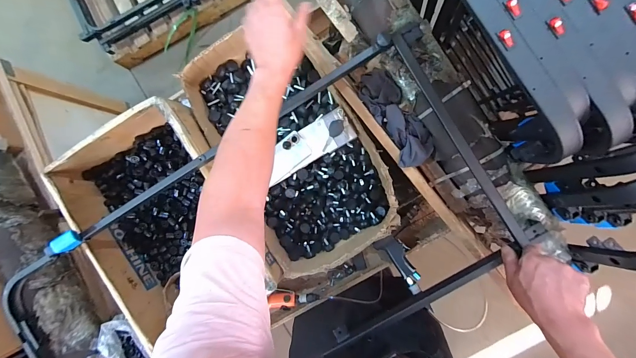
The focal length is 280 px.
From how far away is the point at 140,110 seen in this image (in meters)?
0.650

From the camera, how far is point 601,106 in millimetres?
383

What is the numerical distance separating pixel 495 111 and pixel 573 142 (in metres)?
1.103

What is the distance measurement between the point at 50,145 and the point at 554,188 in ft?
4.775

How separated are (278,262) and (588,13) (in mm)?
682

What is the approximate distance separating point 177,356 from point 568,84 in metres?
0.554

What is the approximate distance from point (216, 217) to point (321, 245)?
42.8cm

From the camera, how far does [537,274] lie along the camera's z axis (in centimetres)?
44.5

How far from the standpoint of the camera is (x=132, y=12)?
1.366 metres

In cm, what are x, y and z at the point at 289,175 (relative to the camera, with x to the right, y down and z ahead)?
(-7.5, -0.8, 72.7)

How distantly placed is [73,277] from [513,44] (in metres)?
1.040

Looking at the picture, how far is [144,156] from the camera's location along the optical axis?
2.477 ft

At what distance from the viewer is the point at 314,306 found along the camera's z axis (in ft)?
2.620

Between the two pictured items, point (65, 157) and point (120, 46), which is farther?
point (120, 46)

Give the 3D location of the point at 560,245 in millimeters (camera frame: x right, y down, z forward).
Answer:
(483, 133, 562)

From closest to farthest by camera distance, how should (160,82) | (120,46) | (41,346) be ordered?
(41,346) → (120,46) → (160,82)

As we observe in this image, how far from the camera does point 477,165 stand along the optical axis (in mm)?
537

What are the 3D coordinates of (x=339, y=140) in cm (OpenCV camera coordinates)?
(5.2, -9.0, 67.2)

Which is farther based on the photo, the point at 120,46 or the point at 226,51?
the point at 120,46

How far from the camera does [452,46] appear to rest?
4.461 ft

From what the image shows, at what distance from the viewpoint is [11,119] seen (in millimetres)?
862

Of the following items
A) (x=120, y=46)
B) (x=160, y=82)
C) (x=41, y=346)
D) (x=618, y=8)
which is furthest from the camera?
(x=160, y=82)
